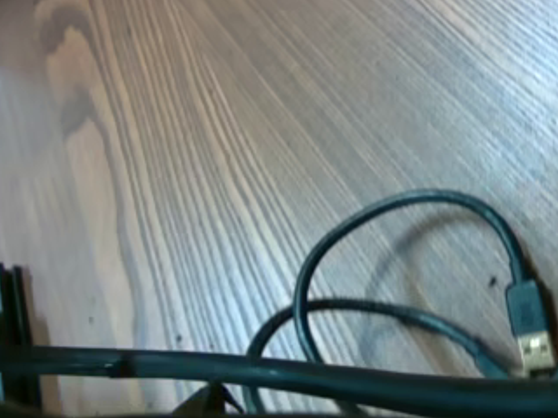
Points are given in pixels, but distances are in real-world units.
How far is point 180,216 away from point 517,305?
22.1 centimetres

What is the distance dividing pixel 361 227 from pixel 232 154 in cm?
11.1

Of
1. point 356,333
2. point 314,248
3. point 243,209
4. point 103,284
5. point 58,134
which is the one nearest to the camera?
point 356,333

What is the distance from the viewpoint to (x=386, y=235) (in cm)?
25.5

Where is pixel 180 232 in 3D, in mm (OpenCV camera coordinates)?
(-58, 14, 357)

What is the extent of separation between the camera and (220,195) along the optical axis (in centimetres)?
34.1

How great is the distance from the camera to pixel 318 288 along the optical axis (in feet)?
0.893

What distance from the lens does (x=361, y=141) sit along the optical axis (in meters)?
0.280

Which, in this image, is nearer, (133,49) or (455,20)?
(455,20)

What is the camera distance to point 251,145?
0.335 m

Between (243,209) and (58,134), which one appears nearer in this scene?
(243,209)

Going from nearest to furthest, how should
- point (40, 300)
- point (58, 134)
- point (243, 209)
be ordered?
1. point (243, 209)
2. point (40, 300)
3. point (58, 134)

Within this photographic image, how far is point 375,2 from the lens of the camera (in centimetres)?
30.1

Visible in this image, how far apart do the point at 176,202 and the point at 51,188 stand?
0.556 ft

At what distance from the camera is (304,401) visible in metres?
0.259

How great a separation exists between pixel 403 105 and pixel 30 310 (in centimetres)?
33.3

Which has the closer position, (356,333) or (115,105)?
(356,333)

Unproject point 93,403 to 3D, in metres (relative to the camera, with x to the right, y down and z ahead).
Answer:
(-0.113, 0.120, 0.368)

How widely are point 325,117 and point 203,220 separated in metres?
0.099

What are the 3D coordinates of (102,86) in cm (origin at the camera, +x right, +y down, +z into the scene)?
(-14.0, -9.9, 48.1)

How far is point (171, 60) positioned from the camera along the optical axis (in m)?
0.421

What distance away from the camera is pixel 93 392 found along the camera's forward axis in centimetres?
37.0

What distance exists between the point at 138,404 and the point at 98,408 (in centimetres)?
3.9
